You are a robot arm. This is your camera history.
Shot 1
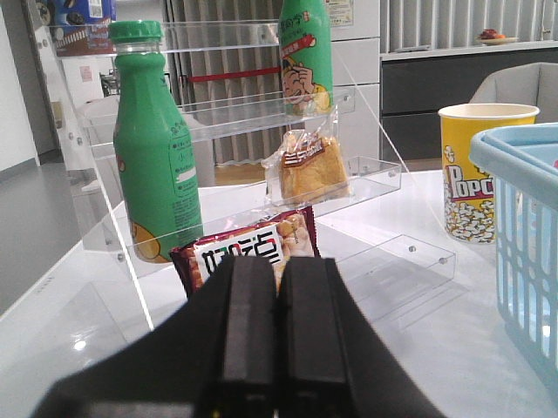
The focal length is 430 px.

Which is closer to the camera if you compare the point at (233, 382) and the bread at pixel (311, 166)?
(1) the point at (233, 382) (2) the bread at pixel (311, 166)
1

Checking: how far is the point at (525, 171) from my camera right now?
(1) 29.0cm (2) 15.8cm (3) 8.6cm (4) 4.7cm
1

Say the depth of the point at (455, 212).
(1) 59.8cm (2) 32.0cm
1

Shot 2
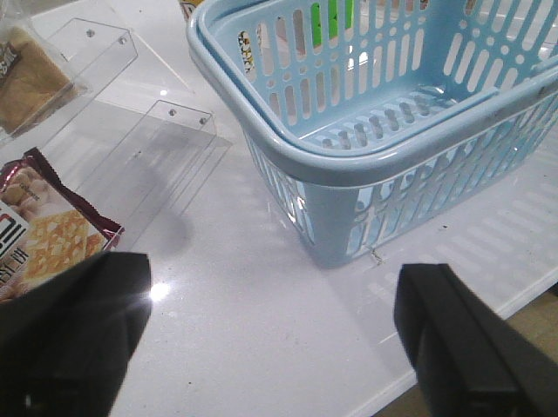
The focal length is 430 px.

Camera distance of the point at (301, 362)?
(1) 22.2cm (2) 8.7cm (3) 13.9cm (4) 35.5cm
4

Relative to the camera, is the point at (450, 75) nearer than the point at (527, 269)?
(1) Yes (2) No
2

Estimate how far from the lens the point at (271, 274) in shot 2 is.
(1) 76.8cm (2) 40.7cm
2

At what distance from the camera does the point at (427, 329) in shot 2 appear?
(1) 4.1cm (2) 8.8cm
2

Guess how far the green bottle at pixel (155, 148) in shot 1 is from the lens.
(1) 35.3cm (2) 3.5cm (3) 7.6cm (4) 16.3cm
1

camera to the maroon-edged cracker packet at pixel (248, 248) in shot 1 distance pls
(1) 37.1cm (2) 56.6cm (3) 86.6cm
1

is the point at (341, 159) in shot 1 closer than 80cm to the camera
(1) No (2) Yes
2

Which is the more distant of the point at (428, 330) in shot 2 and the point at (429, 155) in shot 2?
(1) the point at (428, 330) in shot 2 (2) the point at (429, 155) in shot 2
2

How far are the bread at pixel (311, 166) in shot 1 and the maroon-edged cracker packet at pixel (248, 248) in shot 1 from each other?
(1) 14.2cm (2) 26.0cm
1

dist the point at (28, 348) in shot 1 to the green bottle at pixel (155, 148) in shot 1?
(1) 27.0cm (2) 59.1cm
1

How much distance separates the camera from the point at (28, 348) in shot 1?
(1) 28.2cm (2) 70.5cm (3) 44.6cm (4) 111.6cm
3

